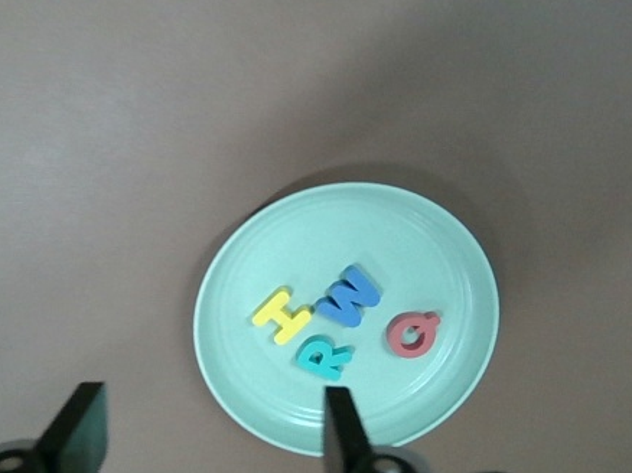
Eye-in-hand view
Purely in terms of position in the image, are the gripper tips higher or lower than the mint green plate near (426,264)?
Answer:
lower
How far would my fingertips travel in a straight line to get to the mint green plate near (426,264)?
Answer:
roughly 9.9 in
